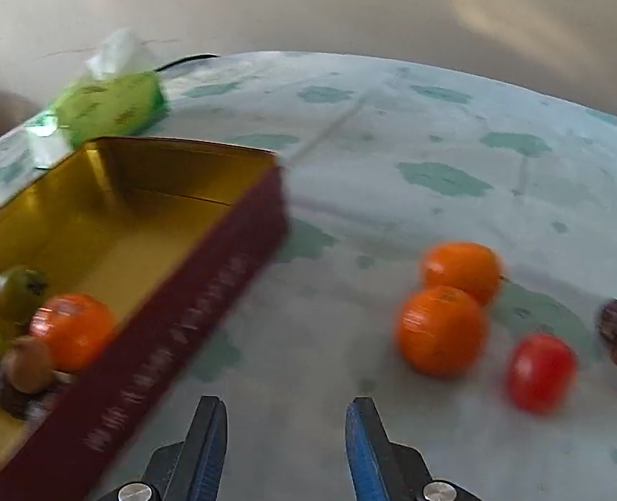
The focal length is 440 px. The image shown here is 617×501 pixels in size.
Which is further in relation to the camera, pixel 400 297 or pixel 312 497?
pixel 400 297

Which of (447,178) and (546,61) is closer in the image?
(447,178)

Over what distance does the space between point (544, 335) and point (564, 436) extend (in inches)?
1.81

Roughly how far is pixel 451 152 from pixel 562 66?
42.4cm

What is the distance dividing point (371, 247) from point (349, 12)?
0.632m

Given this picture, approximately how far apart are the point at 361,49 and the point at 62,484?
795 mm

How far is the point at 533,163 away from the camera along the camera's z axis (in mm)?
326

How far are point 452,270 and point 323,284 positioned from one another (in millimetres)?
71

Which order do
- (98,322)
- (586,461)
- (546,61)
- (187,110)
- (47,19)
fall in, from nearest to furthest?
1. (586,461)
2. (98,322)
3. (187,110)
4. (546,61)
5. (47,19)

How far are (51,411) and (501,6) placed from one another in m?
0.744

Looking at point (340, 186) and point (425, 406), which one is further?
point (340, 186)

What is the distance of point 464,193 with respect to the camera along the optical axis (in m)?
0.297

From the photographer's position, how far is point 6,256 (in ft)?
0.862

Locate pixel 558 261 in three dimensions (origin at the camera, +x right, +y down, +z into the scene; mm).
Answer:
(152, 3, 238)

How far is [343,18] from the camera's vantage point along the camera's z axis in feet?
2.399

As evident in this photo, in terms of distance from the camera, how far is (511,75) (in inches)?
24.78

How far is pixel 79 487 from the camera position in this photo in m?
0.146

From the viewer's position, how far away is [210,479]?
84 mm

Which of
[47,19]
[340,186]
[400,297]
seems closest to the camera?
[400,297]

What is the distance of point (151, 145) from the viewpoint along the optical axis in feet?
0.967

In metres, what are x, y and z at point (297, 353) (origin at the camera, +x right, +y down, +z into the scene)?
(-0.005, 0.048, 0.203)

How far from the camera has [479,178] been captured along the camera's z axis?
1.022 feet

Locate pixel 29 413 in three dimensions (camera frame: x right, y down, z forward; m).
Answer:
(-0.129, 0.072, 0.164)
